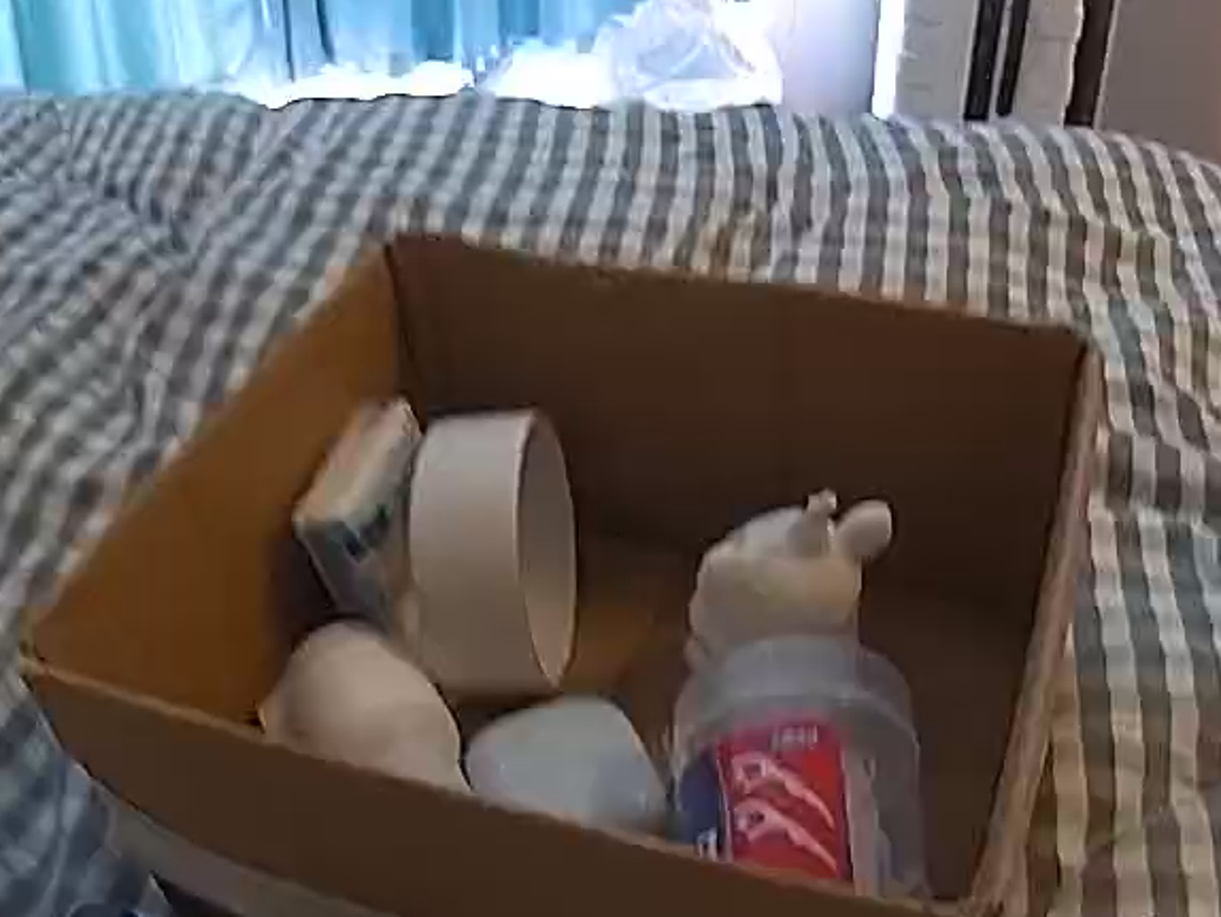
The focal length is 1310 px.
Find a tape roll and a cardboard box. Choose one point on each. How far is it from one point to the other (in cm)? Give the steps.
Tape roll: pixel (496, 492), depth ≈ 35.1 cm
Cardboard box: pixel (696, 405), depth ≈ 39.9 cm
Difference across the image ≈ 6.3 cm
Depth difference = 39.9 - 35.1 = 4.8 cm
Straight-line distance = √(difference across the image² + depth difference²) = √(6.3² + 4.8²) = 7.9 cm
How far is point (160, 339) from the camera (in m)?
0.530
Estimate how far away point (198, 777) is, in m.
0.271
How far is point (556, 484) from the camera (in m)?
0.397
